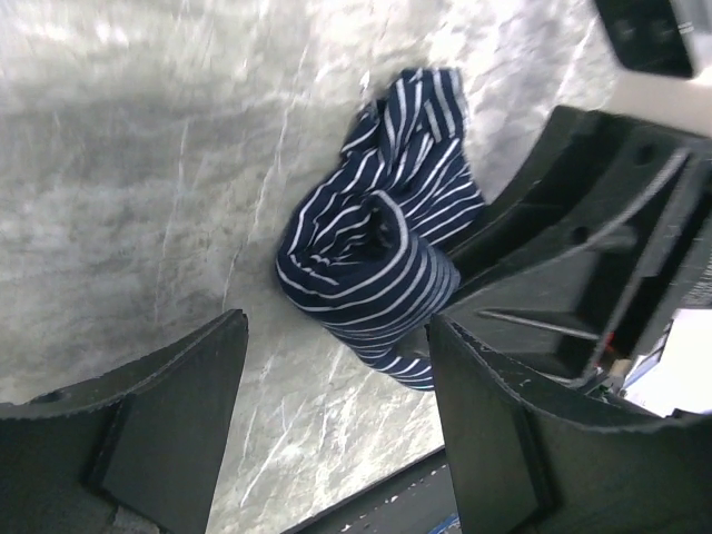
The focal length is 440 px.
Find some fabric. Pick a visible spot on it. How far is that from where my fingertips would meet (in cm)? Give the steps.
Where the fingertips would meet: pixel (337, 321), depth ≈ 14.9 cm
Fabric: pixel (362, 266), depth ≈ 15.6 cm
Ahead = object depth − fingertip depth = 15.6 − 14.9 = 0.7 cm
Right of the fingertips ≈ 0.9 cm
Down from the fingertips ≈ -1.9 cm
Straight-line distance = √(ahead² + right² + down²) = √(0.7² + 0.9² + (-1.9)²) = 2.2 cm
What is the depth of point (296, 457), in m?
0.203
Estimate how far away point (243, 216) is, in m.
0.148
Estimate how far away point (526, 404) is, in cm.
7.4
